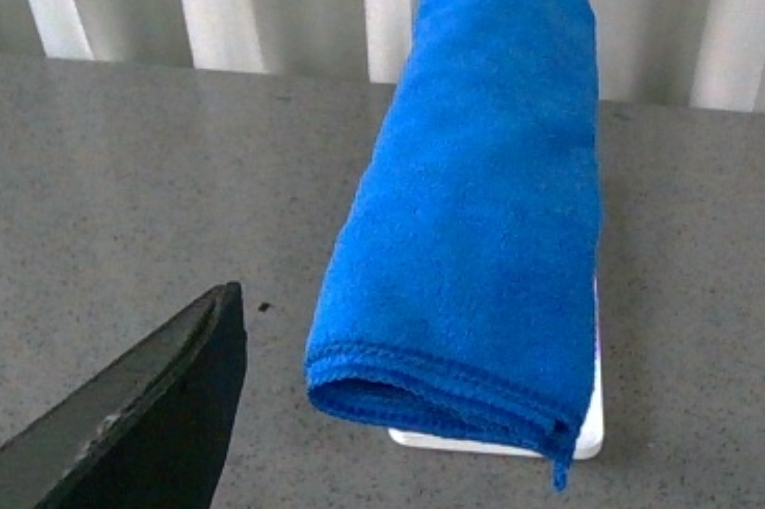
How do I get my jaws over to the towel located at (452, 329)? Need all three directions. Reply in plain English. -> Estimate: 0.025 m to the left, 0.125 m down and 0.135 m forward.
